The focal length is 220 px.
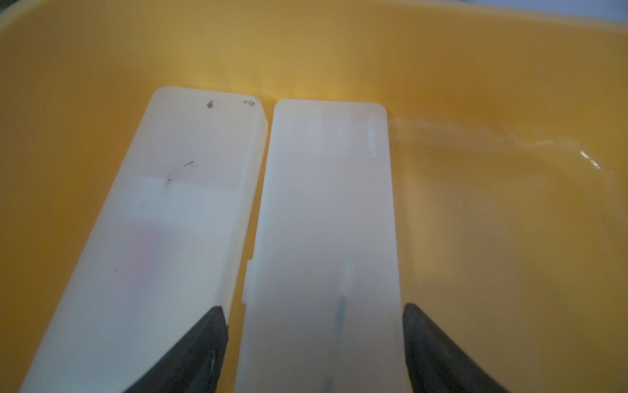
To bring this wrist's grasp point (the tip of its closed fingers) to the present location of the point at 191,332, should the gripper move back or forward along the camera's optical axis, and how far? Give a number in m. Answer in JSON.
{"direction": "back", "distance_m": 0.018}

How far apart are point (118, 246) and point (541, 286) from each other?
22.9cm

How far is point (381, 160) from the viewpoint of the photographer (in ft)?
0.43

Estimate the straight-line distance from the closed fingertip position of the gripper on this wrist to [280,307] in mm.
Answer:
16

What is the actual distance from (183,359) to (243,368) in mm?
36

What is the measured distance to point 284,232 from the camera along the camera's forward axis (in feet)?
0.38

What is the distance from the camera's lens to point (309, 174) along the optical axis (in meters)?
0.13

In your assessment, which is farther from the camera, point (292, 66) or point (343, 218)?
point (292, 66)

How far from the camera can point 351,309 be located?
4.08 inches

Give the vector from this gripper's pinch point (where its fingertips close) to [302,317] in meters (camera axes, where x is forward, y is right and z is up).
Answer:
(0.007, -0.004, -0.003)

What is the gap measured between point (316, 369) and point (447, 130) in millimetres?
162

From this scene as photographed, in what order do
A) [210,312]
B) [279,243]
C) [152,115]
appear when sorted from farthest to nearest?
[152,115], [279,243], [210,312]

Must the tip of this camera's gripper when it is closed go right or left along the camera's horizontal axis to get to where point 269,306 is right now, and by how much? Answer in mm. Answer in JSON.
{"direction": "left", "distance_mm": 19}

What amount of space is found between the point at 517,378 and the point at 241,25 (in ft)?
0.75

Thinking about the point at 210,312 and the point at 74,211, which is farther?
the point at 74,211

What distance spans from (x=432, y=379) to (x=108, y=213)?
0.517 feet

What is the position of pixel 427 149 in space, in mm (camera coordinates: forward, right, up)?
(154, 82, 28)

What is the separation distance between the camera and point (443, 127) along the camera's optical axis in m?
0.16

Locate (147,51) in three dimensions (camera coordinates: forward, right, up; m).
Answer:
(0.133, -0.098, 0.079)

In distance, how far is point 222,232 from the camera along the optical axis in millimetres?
114

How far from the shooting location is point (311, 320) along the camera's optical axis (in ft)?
0.33

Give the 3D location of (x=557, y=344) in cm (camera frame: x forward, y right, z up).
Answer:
(11.7, 13.1, -7.6)

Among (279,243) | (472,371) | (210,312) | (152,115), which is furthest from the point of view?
(152,115)

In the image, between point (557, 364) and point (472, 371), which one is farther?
point (557, 364)

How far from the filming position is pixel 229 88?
0.15 m

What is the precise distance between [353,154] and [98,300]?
0.470 feet

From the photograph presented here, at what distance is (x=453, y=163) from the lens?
15.1 centimetres
